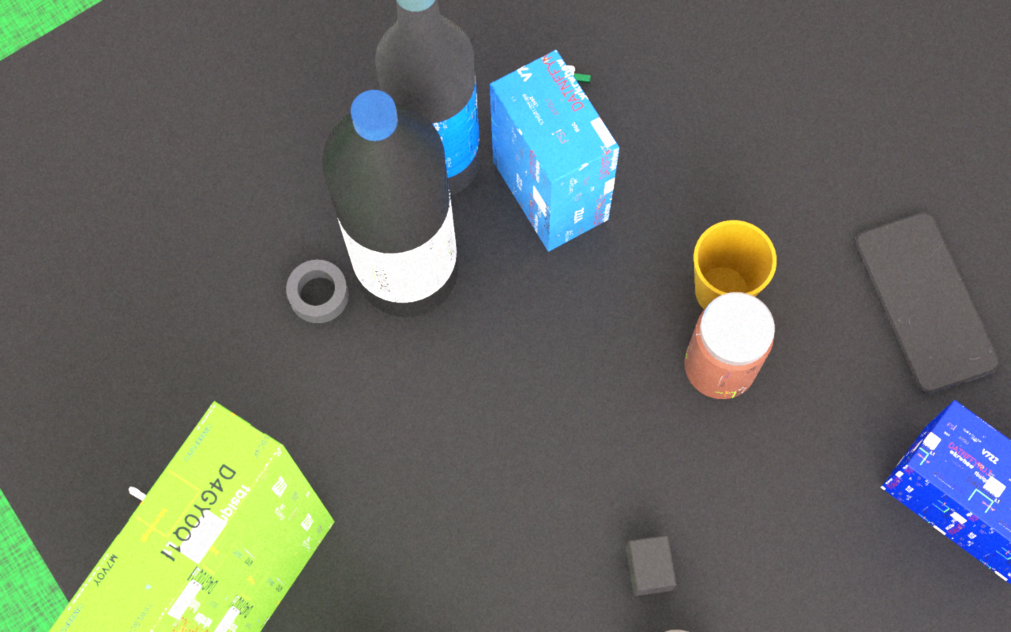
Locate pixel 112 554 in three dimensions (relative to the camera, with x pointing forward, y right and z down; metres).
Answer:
(0.930, -0.246, 0.149)

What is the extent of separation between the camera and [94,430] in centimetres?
124.2

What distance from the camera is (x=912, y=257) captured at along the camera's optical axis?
4.176 ft

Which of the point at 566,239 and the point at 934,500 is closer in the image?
the point at 934,500

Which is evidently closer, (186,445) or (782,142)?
(186,445)

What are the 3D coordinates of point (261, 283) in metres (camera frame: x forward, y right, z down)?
(1.281, -0.211, -0.028)

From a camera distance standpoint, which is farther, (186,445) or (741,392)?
(741,392)

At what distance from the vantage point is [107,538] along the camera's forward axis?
121.3 cm

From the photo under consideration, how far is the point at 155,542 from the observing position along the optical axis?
932 millimetres

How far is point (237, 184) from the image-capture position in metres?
1.31

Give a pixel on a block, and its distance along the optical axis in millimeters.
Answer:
(651,566), 1166 millimeters

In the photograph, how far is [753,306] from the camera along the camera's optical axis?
115.2 cm

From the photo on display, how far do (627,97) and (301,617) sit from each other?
53.5cm

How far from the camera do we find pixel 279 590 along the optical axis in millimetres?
1169

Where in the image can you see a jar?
(729, 345)

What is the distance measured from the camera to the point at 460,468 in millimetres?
1228

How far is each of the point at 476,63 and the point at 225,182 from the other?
0.25 metres

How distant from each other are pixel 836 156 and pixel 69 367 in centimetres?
69.0

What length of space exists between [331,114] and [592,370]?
0.33 metres
